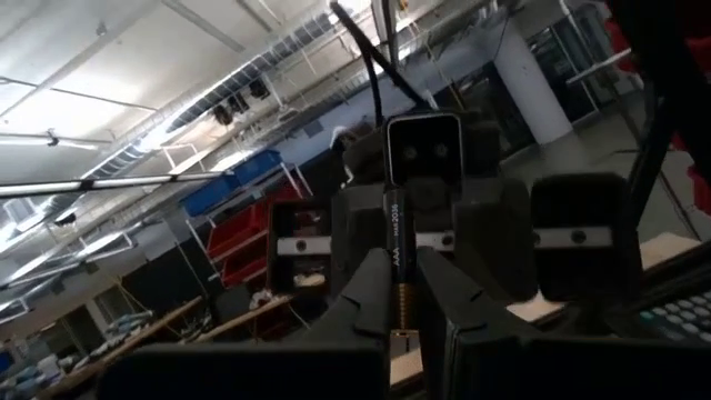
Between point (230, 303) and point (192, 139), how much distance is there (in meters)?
2.68

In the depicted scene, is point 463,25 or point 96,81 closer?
point 96,81

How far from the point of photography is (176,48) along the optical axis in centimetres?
334.3

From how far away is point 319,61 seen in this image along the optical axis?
4.52 m

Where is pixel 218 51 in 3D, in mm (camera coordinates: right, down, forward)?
(-1422, -1544, 3645)

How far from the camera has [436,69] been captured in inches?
185.82

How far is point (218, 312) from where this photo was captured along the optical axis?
276.2cm

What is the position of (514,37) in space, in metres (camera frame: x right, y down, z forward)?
(2.049, -2.161, 4.650)

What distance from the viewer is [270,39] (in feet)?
12.17

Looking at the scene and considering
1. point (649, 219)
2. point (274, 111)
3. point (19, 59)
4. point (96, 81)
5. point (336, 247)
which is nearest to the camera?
point (336, 247)

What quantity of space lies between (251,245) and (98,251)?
246.1 cm

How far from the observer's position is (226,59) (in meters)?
3.80

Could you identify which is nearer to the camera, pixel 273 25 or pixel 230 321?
pixel 230 321

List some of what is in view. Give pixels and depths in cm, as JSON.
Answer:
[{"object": "AAA battery", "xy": [399, 240], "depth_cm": 10.2}]

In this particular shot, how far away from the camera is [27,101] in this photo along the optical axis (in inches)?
115.63

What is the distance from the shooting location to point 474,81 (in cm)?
468.3

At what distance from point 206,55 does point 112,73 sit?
85.1 cm

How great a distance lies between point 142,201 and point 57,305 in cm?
152.2
